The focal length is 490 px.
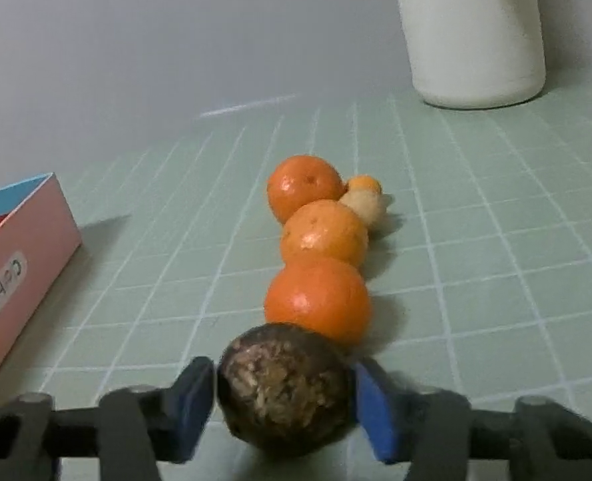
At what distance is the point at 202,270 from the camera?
0.925ft

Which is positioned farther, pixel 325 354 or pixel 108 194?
pixel 108 194

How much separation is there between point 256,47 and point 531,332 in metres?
0.468

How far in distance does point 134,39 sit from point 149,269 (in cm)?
38.3

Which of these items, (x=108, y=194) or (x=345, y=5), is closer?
(x=108, y=194)

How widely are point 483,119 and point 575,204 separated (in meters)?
0.165

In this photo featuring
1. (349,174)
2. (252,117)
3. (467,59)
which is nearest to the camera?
(349,174)

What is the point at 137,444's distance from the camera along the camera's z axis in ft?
0.241

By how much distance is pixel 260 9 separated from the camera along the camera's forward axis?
51.9cm

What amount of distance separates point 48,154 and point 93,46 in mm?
179

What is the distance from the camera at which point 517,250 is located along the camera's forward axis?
0.224 meters

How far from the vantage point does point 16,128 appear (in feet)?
2.084

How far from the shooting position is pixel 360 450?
5.85 inches

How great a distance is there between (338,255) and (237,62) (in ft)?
1.338

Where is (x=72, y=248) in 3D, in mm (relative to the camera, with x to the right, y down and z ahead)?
(-167, 5, 348)

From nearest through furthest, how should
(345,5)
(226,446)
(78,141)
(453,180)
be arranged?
(226,446), (453,180), (345,5), (78,141)

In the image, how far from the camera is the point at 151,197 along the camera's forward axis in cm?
41.3

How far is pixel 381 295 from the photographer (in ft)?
0.730

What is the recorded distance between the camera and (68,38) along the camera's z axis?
1.844 ft

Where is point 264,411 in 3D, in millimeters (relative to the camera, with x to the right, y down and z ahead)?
(-8, 45, 127)

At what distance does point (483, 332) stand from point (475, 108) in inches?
11.38

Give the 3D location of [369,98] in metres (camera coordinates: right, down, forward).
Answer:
(0.080, -0.154, 0.520)
